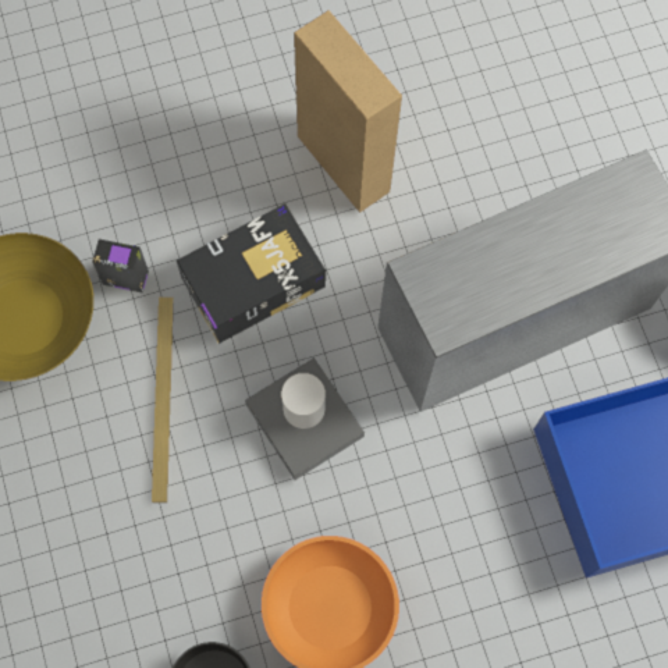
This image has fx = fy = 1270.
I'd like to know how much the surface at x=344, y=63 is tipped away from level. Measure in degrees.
approx. 0 degrees
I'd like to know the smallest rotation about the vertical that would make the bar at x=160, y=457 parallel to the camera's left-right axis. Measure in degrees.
approx. 89 degrees
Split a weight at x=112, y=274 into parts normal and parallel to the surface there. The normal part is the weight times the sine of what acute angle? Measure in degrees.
approx. 0 degrees
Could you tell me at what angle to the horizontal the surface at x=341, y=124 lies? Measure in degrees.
approx. 90 degrees
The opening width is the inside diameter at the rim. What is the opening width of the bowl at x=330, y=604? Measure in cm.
approx. 9 cm
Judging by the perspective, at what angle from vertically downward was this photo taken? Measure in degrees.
approx. 18 degrees
